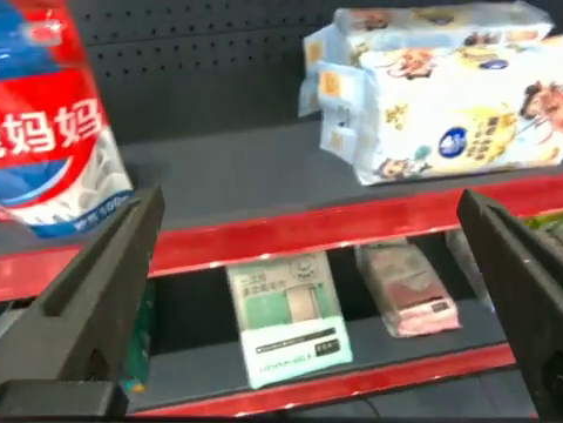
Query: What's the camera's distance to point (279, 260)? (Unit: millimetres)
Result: 634mm, roughly.
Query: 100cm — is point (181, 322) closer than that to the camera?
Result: yes
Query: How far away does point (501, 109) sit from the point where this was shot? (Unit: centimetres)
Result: It's roughly 31.6cm from the lens.
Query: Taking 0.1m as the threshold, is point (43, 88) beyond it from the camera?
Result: yes
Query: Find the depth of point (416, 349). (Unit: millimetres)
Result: Looks like 655mm.
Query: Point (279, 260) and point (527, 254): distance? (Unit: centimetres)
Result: Roughly 54.4cm in a straight line.
